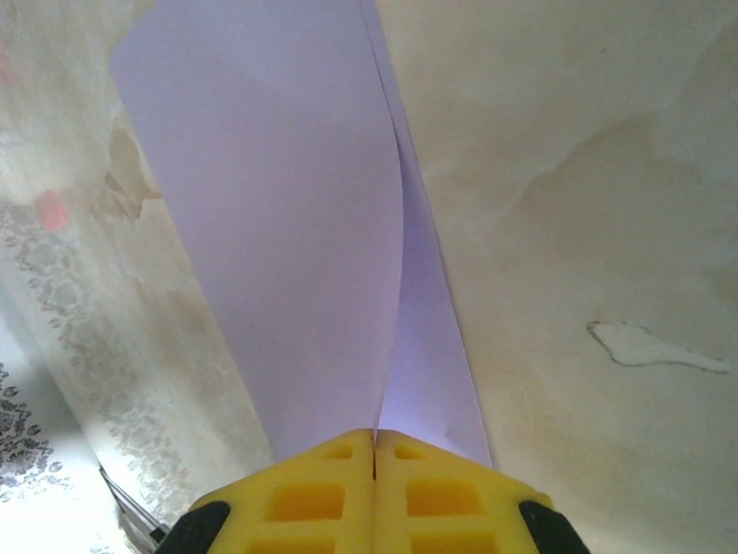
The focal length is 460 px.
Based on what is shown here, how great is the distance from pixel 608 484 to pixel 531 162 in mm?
56

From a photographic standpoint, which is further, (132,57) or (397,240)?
(132,57)

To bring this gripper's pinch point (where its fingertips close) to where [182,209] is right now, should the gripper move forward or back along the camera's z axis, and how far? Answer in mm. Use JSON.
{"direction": "forward", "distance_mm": 45}

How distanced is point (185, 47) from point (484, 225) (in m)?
0.083

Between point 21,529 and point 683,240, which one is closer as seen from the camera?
point 683,240

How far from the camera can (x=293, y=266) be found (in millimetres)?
111

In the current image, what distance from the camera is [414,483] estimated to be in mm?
71

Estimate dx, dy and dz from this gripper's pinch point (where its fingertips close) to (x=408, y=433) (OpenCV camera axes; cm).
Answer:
(0.9, 0.0, 1.4)

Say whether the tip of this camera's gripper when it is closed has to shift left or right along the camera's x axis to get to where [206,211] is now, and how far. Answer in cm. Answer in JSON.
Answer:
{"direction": "left", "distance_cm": 4.7}

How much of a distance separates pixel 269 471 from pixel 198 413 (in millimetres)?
159

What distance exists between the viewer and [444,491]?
71mm

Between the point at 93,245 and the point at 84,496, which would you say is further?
the point at 84,496

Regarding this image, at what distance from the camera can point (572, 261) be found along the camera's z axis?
0.065 m

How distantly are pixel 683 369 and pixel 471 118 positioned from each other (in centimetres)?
4.6

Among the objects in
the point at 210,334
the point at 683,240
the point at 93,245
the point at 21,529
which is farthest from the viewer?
the point at 21,529

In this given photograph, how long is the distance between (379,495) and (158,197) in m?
0.123

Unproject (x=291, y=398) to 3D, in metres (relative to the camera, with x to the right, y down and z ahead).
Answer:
(-0.024, 0.036, 0.141)

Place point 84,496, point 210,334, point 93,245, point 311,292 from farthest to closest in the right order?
1. point 84,496
2. point 93,245
3. point 210,334
4. point 311,292

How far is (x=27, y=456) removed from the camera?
58.3 centimetres

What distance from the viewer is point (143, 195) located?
0.154 metres

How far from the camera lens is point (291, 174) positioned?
0.097 m

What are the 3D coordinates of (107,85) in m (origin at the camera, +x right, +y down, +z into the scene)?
(-0.081, -0.061, 0.139)

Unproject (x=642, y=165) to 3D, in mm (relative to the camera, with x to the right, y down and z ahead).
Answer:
(33, -14, 54)

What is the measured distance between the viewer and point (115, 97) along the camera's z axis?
0.456 feet

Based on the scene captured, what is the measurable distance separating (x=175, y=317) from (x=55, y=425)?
57.4 cm

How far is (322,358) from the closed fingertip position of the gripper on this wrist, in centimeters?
3.3

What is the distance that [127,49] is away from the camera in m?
0.122
